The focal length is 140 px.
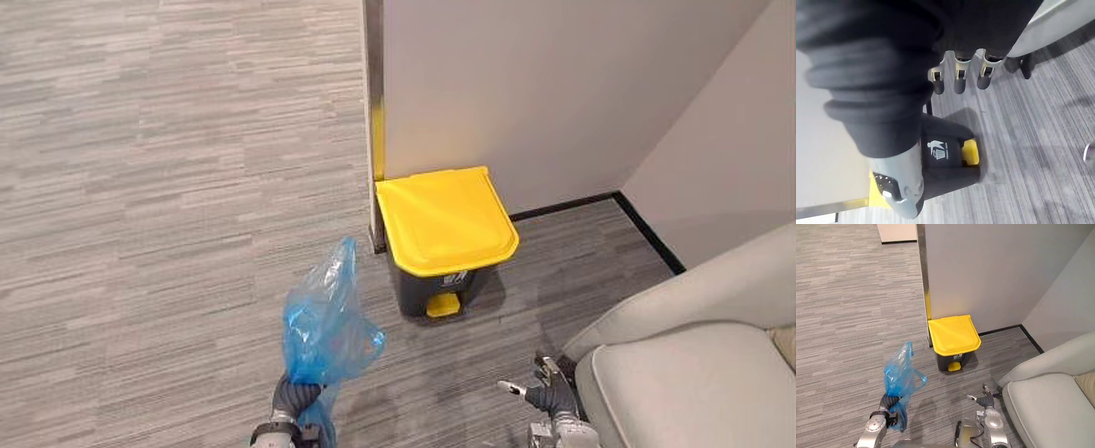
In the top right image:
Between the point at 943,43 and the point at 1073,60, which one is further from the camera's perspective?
the point at 1073,60

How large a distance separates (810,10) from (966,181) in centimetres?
64.2

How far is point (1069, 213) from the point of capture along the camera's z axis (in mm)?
449

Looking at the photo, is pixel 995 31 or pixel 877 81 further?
pixel 995 31

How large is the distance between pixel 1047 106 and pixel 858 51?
689 millimetres

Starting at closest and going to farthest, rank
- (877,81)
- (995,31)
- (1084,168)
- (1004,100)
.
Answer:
(877,81)
(995,31)
(1084,168)
(1004,100)

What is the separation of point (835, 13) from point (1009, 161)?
0.71 metres

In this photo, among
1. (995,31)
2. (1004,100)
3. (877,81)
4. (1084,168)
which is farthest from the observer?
(1004,100)

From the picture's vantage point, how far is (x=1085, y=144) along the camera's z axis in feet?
1.50

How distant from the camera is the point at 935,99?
1136mm

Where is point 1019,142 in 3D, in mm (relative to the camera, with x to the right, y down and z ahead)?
(340, 114, 608)

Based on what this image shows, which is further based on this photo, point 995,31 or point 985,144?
point 985,144

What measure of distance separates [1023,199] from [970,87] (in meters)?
0.62

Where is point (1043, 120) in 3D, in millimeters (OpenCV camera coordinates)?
(409, 18, 561)

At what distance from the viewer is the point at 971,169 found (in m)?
0.64

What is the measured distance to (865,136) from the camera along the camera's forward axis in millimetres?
47

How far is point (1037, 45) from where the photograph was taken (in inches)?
16.39

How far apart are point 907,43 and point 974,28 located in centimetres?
3.6

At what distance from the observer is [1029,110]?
606mm

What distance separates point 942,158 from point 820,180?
454 mm

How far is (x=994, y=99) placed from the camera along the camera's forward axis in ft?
2.43

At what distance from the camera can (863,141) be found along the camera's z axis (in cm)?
4.8

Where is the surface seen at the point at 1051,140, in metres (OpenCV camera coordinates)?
(0.415, 0.093, 0.530)
